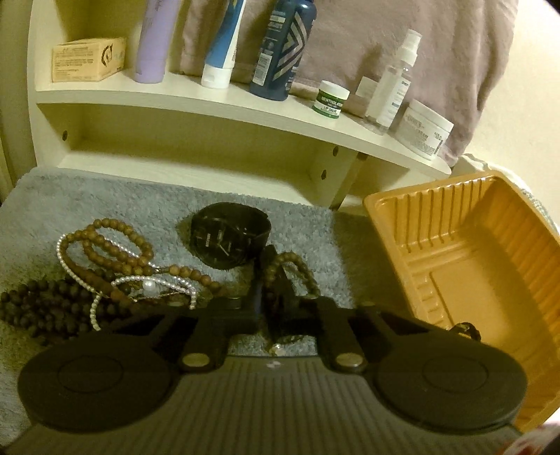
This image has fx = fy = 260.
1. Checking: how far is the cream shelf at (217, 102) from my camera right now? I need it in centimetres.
19.2 cm
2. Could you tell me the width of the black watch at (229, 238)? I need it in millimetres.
58 mm
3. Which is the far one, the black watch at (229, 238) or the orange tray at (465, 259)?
The orange tray
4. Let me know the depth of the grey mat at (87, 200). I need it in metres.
0.196 m
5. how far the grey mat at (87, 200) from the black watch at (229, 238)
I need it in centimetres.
14.3 cm
